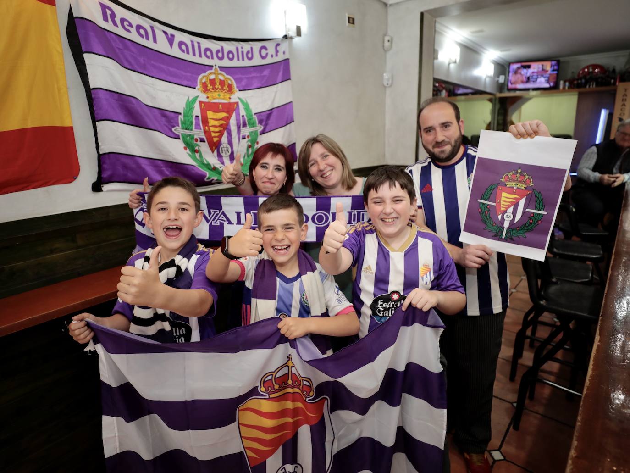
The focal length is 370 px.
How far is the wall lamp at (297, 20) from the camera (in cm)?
336.9
